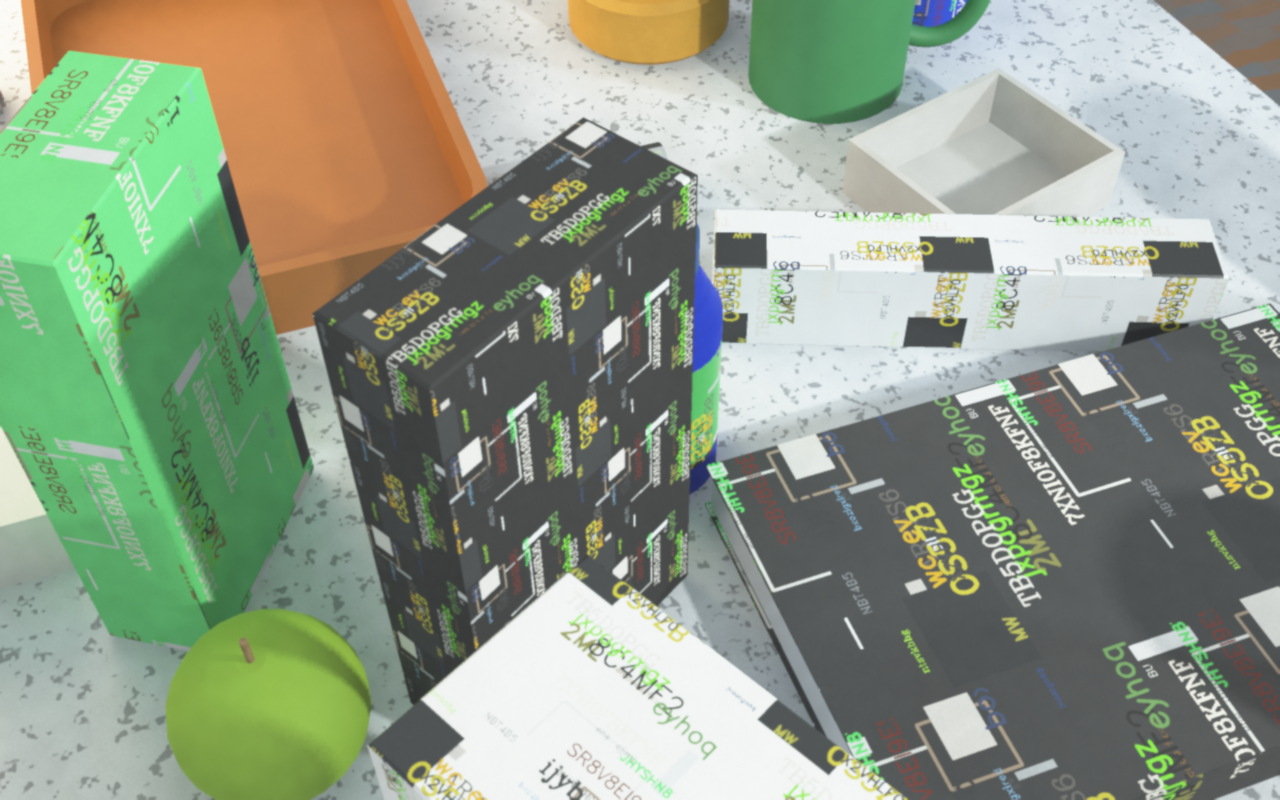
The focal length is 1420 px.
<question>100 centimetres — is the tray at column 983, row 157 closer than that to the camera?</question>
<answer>Yes</answer>
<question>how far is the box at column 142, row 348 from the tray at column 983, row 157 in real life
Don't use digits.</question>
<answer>Forty-one centimetres</answer>
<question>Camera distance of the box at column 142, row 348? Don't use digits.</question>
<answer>Forty centimetres</answer>
